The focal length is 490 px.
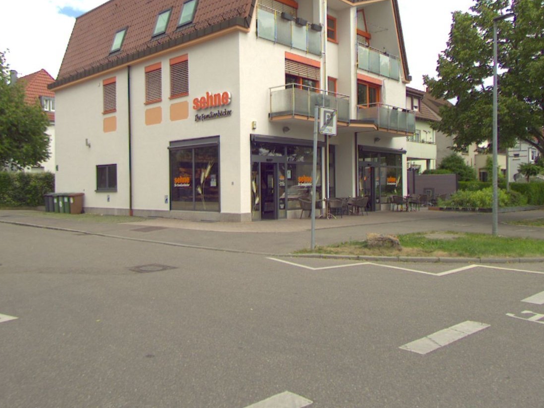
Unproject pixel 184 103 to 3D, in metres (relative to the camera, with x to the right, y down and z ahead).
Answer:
(-3.49, -3.87, 19.24)

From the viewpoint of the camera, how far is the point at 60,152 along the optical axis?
2615cm

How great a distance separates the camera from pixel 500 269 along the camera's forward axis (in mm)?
9331

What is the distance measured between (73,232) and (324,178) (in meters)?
10.7

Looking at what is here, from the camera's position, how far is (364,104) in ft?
79.4

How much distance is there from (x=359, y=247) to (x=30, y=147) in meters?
26.1

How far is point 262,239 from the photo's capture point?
12836 millimetres

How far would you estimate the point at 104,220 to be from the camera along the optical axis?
65.0 feet

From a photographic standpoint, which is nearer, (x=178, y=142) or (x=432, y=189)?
(x=178, y=142)

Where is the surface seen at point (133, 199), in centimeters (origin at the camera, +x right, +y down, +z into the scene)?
(-630, -17, 2172)

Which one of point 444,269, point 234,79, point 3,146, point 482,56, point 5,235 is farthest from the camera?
point 3,146

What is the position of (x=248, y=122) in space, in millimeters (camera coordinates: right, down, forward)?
(-867, -2847, 17637)

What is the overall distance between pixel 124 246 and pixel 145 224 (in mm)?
5131

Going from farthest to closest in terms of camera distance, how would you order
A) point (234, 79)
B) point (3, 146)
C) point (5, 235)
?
1. point (3, 146)
2. point (234, 79)
3. point (5, 235)

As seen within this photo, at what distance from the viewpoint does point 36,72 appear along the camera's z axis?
40892mm

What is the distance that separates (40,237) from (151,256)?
17.8 feet

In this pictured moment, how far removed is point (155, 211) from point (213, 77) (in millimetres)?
6136

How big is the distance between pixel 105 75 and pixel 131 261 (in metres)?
16.1

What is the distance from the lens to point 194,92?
18846mm

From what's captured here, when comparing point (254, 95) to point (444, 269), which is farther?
point (254, 95)

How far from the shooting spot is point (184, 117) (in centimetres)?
1926

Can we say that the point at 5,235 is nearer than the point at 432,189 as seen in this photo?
Yes

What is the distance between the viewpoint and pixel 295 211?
19790 mm
